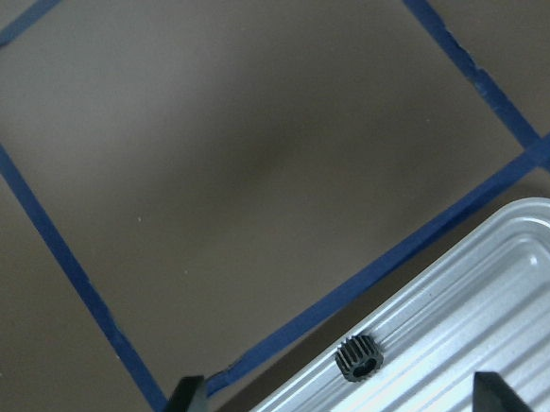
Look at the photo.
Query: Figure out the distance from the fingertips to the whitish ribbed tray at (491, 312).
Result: 4.1 in.
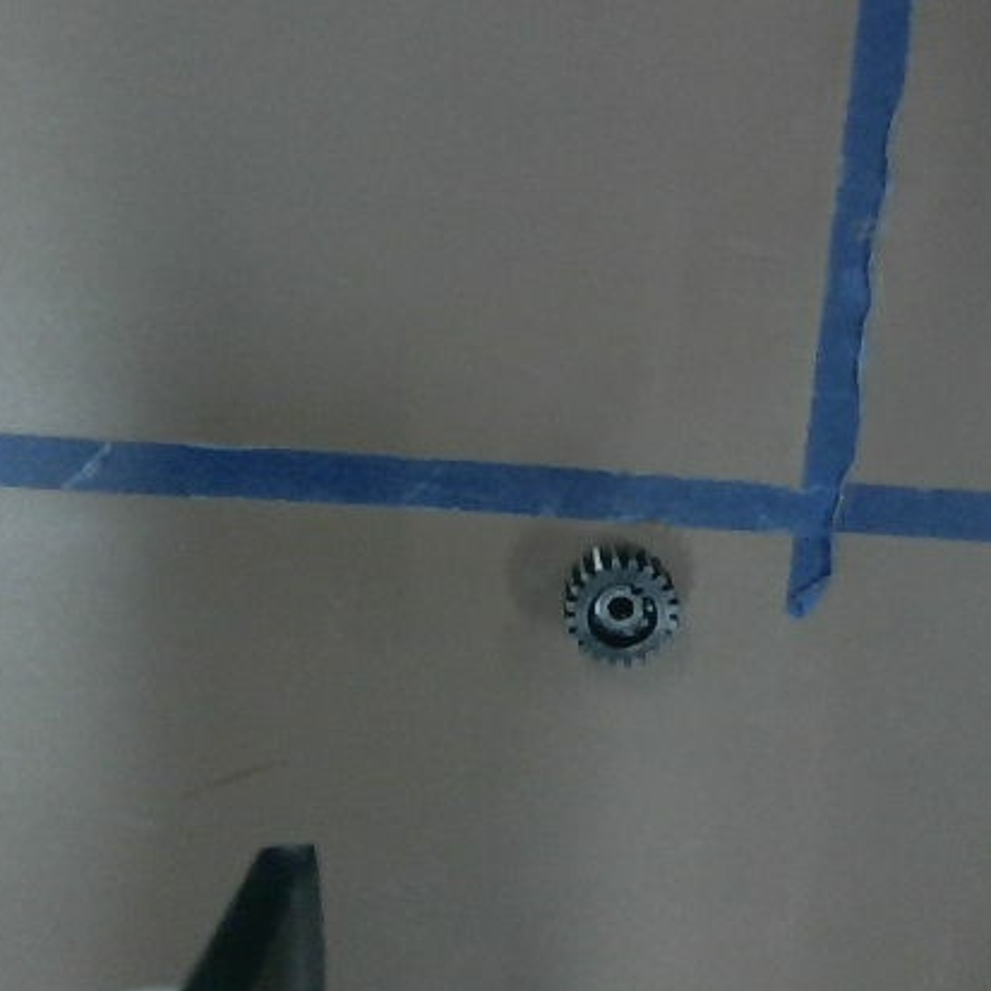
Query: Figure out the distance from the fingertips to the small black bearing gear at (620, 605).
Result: 2.5 in.
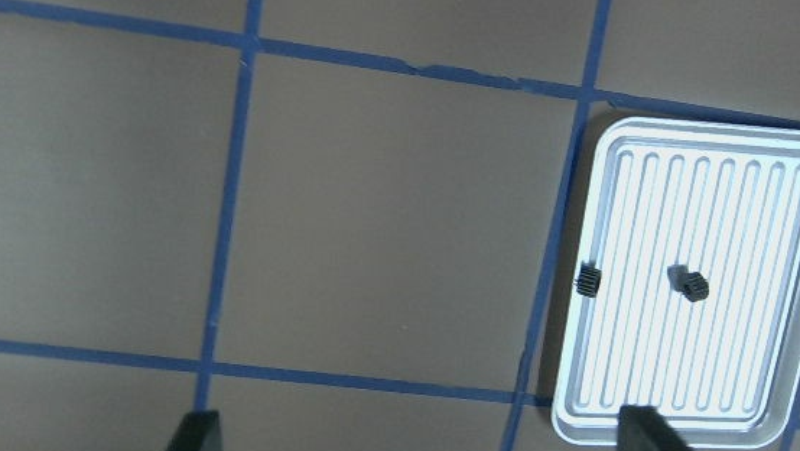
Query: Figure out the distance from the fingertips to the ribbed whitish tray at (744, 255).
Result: 17.5 in.
